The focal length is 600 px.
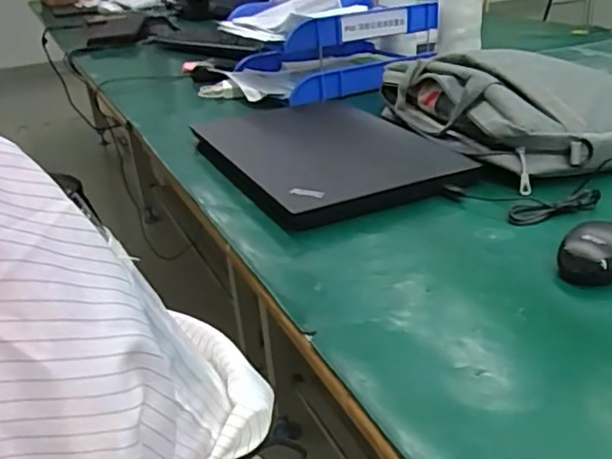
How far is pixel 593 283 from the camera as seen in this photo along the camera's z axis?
20.27 inches

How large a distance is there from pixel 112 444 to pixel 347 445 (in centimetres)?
102.4

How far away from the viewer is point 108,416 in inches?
7.08

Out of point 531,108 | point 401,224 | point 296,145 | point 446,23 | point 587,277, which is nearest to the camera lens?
point 587,277

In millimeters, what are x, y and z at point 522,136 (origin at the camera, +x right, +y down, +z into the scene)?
(254, -109, 693)

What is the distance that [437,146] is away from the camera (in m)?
0.782

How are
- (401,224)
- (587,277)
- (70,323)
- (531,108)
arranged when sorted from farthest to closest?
1. (531,108)
2. (401,224)
3. (587,277)
4. (70,323)

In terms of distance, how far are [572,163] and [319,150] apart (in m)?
0.315

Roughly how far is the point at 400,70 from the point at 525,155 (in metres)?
0.320

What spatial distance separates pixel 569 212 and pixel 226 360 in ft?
1.508

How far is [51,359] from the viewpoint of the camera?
17.2 cm

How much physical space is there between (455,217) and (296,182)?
18.2 centimetres

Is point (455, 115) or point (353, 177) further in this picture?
point (455, 115)

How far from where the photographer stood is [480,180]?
70.8 centimetres

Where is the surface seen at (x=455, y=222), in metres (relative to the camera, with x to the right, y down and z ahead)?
(0.161, -0.007, 0.638)

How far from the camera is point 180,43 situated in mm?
1613

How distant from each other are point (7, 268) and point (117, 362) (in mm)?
40

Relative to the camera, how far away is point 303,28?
1.058 metres

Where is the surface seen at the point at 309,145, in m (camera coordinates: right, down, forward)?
(0.005, -0.115, 0.819)

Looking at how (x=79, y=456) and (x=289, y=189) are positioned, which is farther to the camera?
(x=289, y=189)

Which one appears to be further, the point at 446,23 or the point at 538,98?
the point at 446,23

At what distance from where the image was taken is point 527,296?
0.505 metres

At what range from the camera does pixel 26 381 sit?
169 mm
